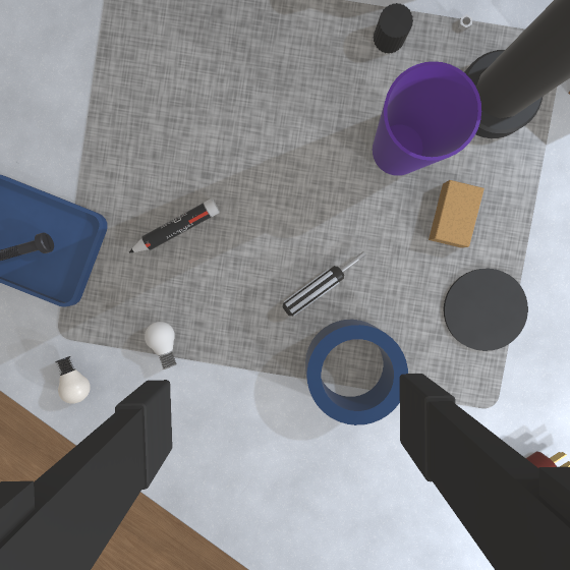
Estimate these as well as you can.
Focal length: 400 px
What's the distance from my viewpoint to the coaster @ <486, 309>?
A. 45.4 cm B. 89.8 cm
A
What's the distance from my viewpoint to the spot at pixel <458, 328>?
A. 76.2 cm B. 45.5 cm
B
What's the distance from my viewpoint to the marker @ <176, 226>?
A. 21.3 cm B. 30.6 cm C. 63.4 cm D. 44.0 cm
D
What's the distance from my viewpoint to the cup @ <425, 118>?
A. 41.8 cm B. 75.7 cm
A
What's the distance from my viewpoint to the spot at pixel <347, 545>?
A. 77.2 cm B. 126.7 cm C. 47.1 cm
C
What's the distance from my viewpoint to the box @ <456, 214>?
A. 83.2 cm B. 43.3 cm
B
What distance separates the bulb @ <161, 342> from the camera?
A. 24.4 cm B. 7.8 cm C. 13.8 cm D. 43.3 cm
D
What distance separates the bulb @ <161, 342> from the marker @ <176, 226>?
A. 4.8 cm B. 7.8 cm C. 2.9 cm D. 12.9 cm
D
